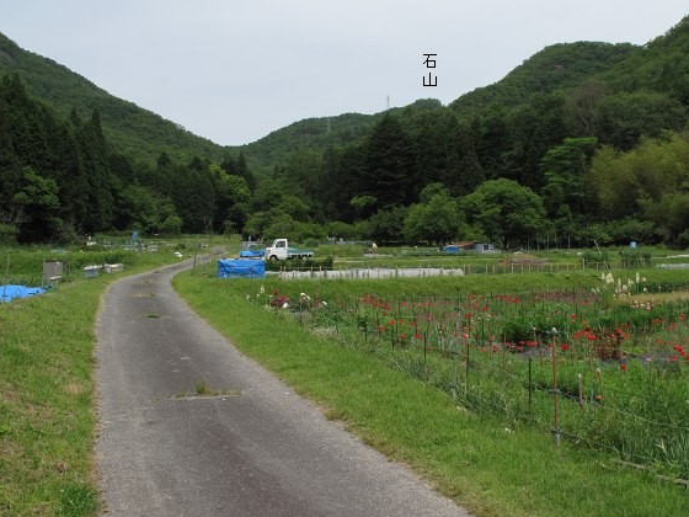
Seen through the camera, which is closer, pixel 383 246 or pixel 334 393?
pixel 334 393

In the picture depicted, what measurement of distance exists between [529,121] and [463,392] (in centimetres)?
6988

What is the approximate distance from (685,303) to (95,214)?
5105 centimetres

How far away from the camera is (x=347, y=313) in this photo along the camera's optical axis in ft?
50.0

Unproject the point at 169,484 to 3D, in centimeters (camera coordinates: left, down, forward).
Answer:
(149, 192, 532)

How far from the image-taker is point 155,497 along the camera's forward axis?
5040mm

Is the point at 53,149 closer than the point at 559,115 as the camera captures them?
Yes

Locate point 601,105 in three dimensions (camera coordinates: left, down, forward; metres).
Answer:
(-29.71, -17.74, 70.14)

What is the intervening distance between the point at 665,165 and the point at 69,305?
52.1 m

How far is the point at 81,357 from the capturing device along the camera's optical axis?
10.6 metres

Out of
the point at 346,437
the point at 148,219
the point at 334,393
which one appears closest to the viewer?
the point at 346,437

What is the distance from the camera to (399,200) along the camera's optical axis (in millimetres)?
72544

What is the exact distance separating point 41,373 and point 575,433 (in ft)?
22.3

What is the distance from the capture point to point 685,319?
47.8 ft

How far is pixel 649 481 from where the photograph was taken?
4.73m

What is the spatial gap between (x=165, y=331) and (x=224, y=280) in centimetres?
1069

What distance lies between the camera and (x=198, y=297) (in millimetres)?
19943

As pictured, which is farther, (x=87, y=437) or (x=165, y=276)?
(x=165, y=276)

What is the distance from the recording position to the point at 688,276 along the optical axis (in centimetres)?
2575

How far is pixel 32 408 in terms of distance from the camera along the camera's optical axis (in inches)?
270

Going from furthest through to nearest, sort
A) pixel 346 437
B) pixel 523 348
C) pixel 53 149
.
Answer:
1. pixel 53 149
2. pixel 523 348
3. pixel 346 437

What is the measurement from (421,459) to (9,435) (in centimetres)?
375

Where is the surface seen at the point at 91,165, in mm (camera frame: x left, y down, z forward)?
(22991, -8462, 56094)
